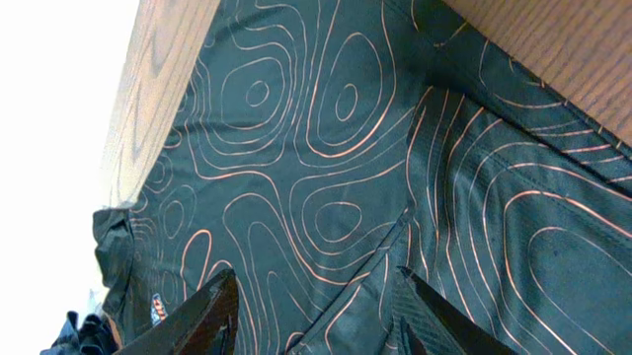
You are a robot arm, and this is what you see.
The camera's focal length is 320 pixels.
1. Which lies at the greater depth: the fold ridge located at [396, 237] or the point at [310, 146]?
point at [310, 146]
2. Distance from camera to the point at [317, 65]: does it exceed 300 mm? True or false?
false
3. Out of the point at [425, 278] and the point at [288, 309], which one is the farther away?
point at [288, 309]
4. Depth check: is the point at [427, 100] in front of the point at [39, 239] from the camera's point of view? True or false?
true
5. What's the depth to the point at [276, 33] in mm? No need to be exact.
259
6. Checking: how far is the fold ridge located at [396, 237] from the point at [310, 146] in mm? No need to be exact.
92
